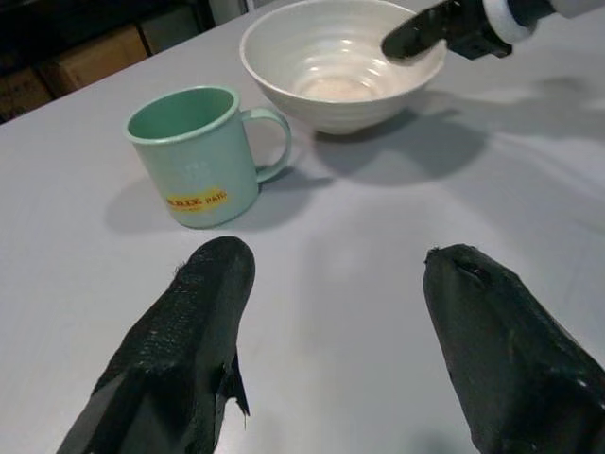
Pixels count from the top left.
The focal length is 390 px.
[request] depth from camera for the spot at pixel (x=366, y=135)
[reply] Around 13.6 in.
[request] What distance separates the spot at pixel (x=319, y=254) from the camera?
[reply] Around 10.0 in.
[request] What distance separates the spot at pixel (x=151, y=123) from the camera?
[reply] Around 11.2 in.
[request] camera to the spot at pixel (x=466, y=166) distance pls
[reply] Around 11.6 in.
